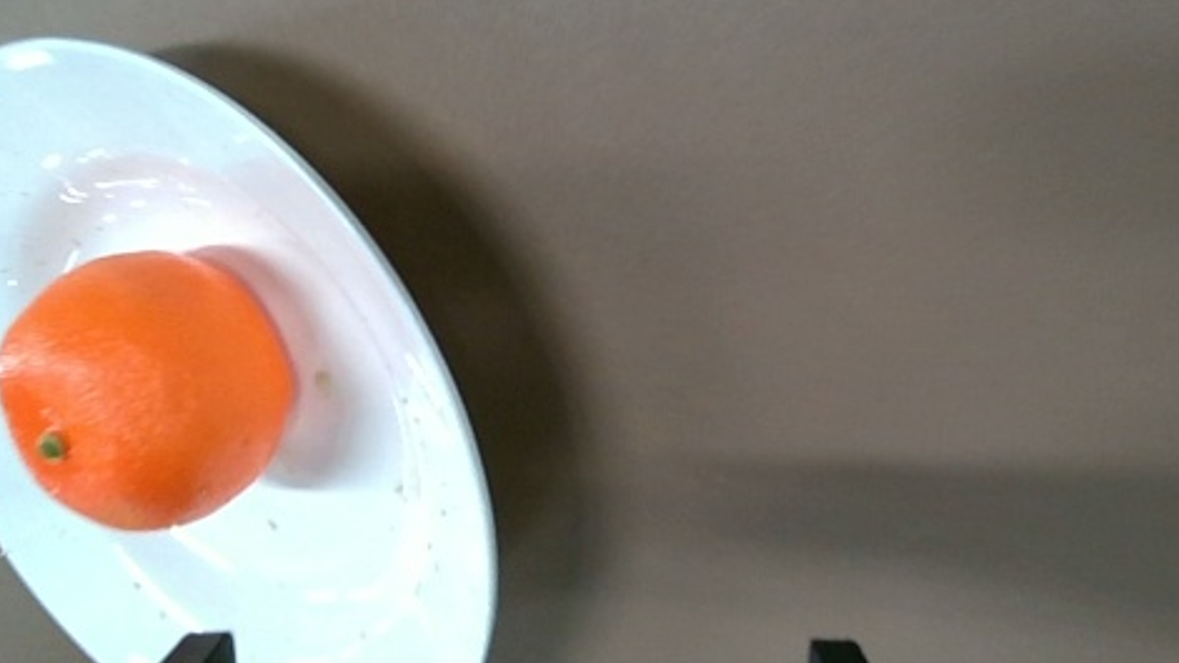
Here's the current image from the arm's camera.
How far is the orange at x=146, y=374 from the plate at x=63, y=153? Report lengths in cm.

As the crow flies, the orange at x=146, y=374 to the plate at x=63, y=153 is 7.9 cm.

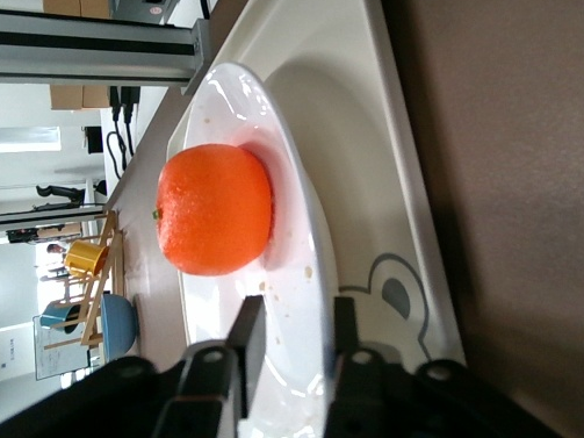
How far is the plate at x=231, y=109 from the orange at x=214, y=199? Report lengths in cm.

As the crow flies, the plate at x=231, y=109 to the orange at x=214, y=199 is 5.5 cm.

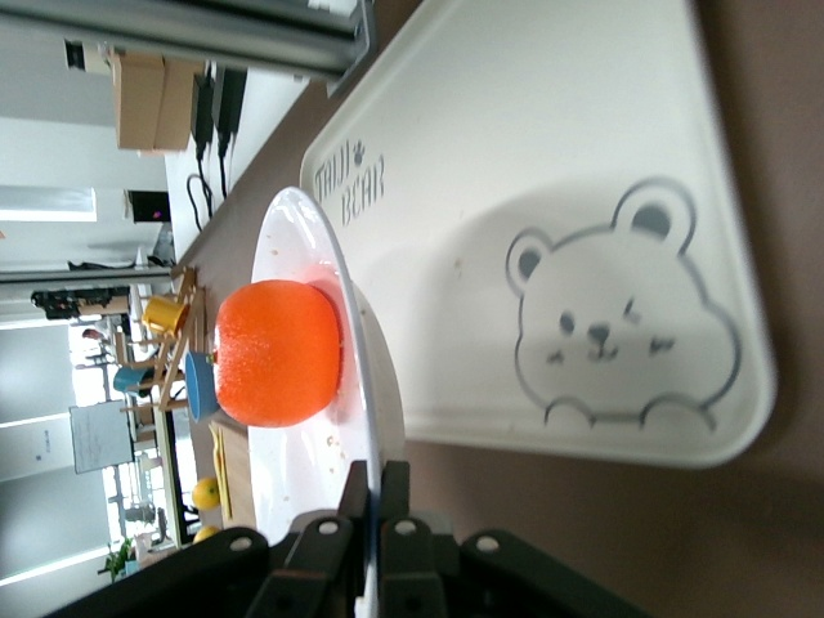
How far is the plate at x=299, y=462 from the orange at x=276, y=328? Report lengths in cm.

As the crow flies, the plate at x=299, y=462 to the orange at x=276, y=328 is 7.8 cm.

